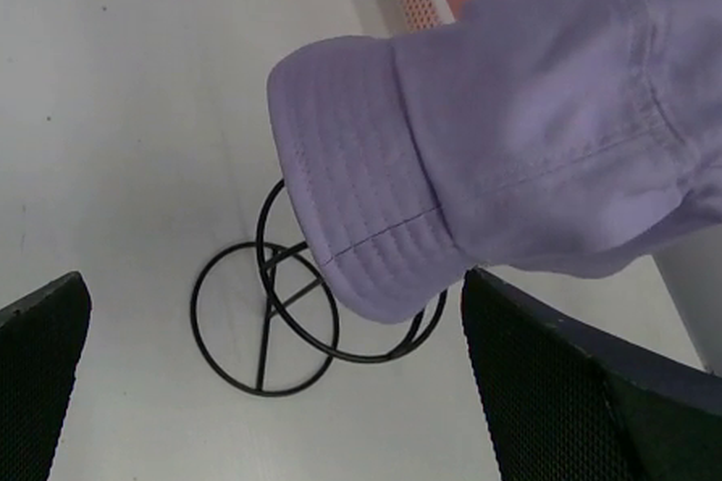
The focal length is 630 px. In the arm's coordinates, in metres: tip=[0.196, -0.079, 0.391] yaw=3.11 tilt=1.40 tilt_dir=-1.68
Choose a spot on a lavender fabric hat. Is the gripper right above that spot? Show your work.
Lavender fabric hat: pixel (562, 129)
Going straight down, the gripper lands at: (78, 462)
Offset right in the picture ≈ 0.106 m
Offset up in the picture ≈ 0.070 m
Picture right, in the arm's axes = (cos(yaw), sin(yaw)) = (cos(3.11), sin(3.11)) = (-1.000, 0.032)
Picture up, in the arm's axes = (-sin(yaw), cos(yaw)) = (-0.032, -1.000)
Move = offset right * picture right + offset up * picture up = 0.106 * (-1.000, 0.032) + 0.070 * (-0.032, -1.000) = (-0.108, -0.067) m
New position = tip + move = (0.196, -0.079) + (-0.108, -0.067) = (0.088, -0.146) m
Length of the move = sqrt((-0.108)^2 + (-0.067)^2) = 0.127 m
Lined up (within 0.02 m)? 0.127 >= 0.02, so no
